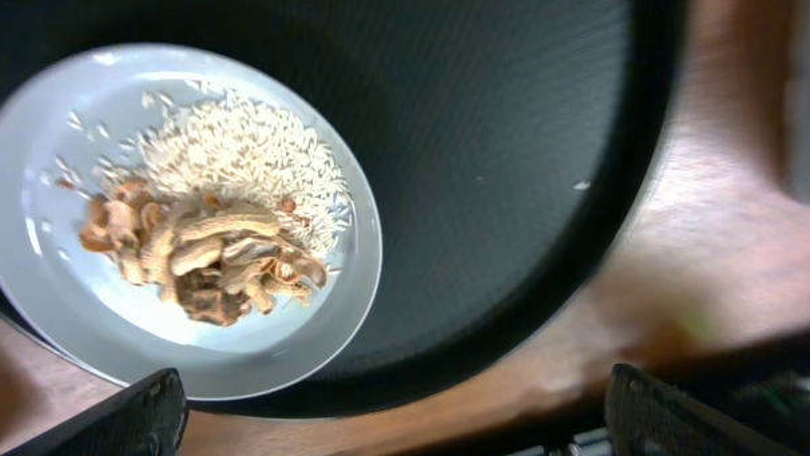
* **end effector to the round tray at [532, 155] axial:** 0.154 meters
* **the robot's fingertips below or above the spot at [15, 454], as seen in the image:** Above
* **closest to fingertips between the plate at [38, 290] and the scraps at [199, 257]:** The scraps
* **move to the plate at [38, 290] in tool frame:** Left: 0.183 meters; down: 0.048 meters; forward: 0.113 meters
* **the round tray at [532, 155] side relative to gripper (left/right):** Right
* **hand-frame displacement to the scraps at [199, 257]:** Left: 0.094 meters; down: 0.027 meters; forward: 0.109 meters
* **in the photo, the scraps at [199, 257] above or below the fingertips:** Above
